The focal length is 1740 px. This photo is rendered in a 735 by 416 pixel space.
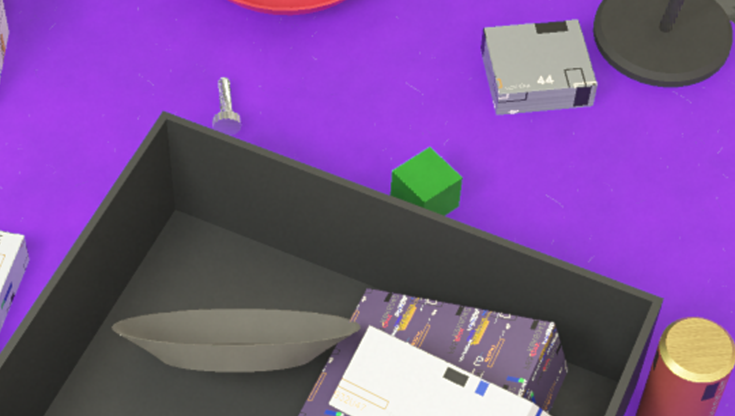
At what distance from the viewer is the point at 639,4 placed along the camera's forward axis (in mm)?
1539

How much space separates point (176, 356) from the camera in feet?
3.957

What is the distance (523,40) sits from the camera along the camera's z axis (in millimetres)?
1495

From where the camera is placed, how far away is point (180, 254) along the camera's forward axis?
1.384 metres

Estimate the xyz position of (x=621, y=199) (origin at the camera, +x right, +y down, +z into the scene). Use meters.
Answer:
(0.209, -0.007, 1.434)

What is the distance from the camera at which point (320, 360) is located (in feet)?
4.363

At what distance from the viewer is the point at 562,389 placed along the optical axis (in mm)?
1322

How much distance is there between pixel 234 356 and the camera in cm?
119.0

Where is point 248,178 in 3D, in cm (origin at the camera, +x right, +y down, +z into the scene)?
(-9.1, -2.2, 133.0)

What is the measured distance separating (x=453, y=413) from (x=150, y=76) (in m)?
0.495

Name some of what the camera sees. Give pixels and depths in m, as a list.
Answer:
- bolt [226, 114]: 1.443 m

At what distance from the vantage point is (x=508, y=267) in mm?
1274
